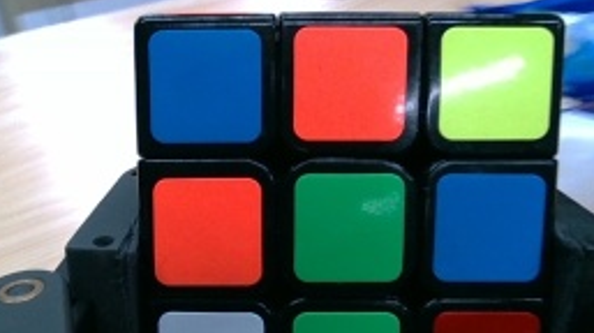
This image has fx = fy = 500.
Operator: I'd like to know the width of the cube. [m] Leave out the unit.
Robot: 0.016
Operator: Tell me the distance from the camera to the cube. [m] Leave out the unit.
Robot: 0.076
